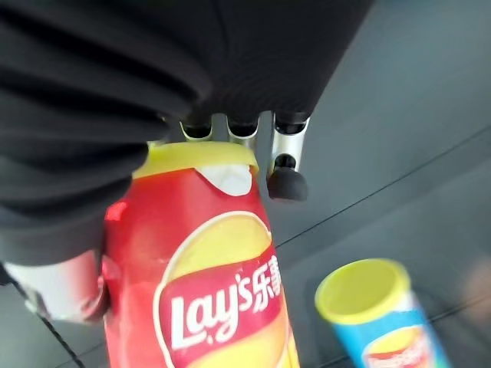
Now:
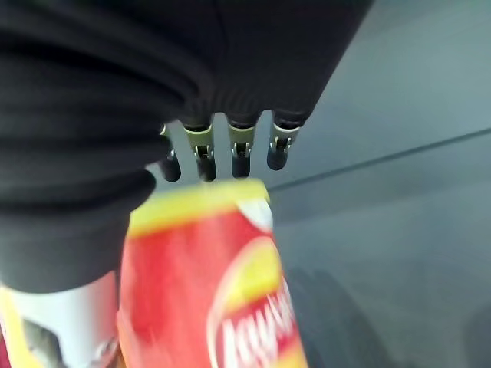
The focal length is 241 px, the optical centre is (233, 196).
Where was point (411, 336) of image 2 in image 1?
hidden
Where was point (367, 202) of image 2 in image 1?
[290, 266]
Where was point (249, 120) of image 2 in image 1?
on the gripper
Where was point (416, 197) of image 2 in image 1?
[313, 258]
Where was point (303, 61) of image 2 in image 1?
on the gripper
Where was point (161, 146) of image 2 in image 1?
on the gripper
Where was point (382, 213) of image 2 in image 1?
[300, 271]
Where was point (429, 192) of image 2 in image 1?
[318, 253]
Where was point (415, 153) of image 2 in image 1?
[303, 236]
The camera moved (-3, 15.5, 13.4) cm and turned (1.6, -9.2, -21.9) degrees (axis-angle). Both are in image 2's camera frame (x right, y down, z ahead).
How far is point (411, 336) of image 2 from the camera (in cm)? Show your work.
Same point in image 1: hidden, so can't triangulate
Depth ≈ 22.4 cm
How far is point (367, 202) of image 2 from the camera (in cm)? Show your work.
Same point in image 1: (290, 266)
Lens distortion: small
Without the rotation = (290, 266) rotated by (-1.6, 9.2, 21.9) degrees = (299, 301)
Disparity in y = 301 - 202 = 99 px
Pixels from centre = 301 - 196 = 105 px
Depth = (focal length * move down - pixels from centre * move ahead) / disparity = (241 * 15.5 - 105 * 13.4) / 99 = (3735.5 - 1407) / 99 = 2328.5 / 99 = 23.5 cm
